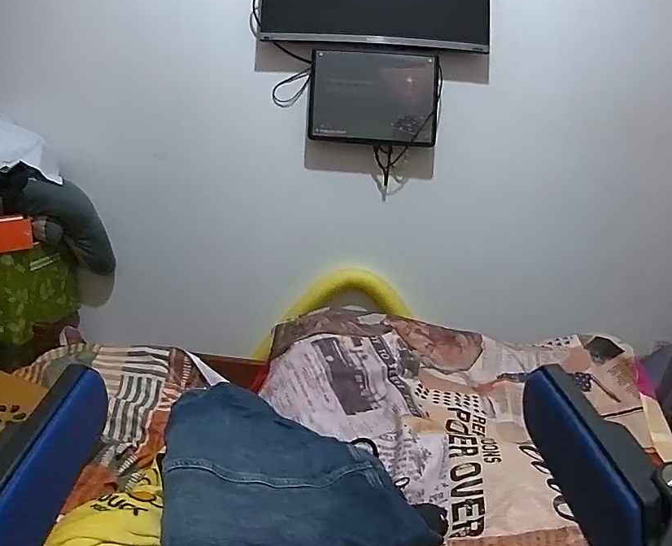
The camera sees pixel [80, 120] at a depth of 1.6 m.
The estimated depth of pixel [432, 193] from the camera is 1.6 m.
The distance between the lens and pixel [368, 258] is 1.7 m.
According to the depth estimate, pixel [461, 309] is 1.7 m from the camera.
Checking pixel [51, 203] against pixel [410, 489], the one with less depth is pixel [410, 489].
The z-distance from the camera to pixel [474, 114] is 1.5 m.
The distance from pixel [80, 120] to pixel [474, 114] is 1.4 m.
